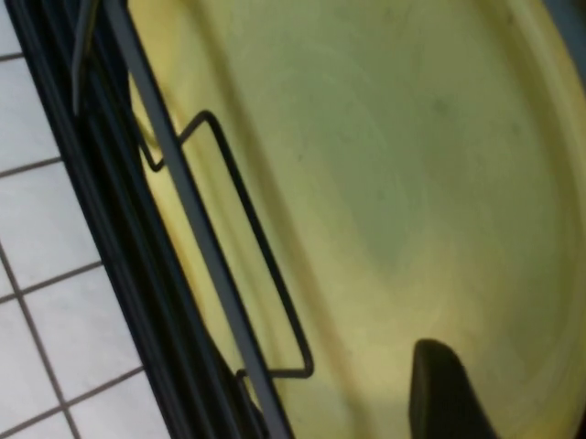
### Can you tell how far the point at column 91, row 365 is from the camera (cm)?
25.5 cm

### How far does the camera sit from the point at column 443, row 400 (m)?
0.087 m

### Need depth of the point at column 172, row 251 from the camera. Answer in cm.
26.0 cm

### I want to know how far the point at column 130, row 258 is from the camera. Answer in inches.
10.2 in

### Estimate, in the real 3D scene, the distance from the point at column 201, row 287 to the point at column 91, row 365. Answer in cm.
6.1 cm

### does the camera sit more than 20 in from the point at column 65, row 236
no

